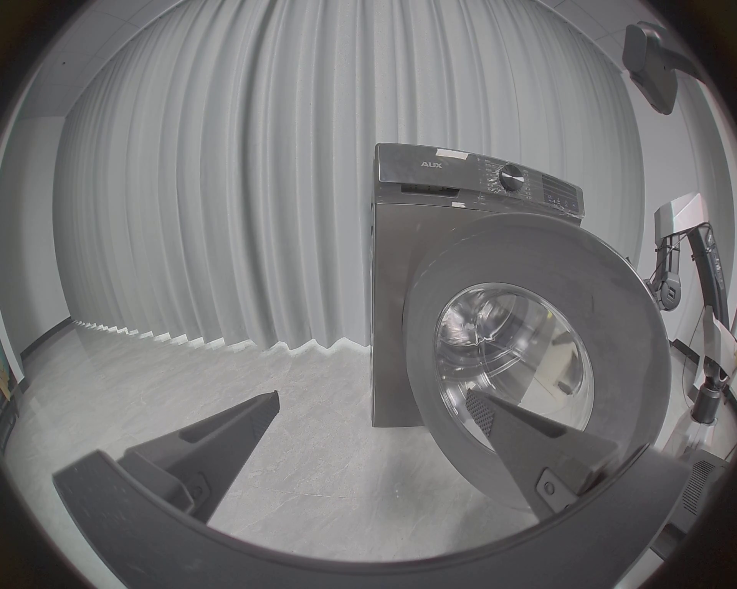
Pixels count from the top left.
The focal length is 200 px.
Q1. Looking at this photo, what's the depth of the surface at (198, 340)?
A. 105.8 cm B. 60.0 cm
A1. A

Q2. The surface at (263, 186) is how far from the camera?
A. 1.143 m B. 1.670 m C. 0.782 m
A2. C

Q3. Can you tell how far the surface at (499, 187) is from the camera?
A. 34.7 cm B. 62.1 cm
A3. A

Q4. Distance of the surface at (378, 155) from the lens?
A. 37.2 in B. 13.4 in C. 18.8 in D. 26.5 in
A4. B

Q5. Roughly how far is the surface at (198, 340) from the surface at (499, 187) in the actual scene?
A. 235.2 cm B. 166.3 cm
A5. B

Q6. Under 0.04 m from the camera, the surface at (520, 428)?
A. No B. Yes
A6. A

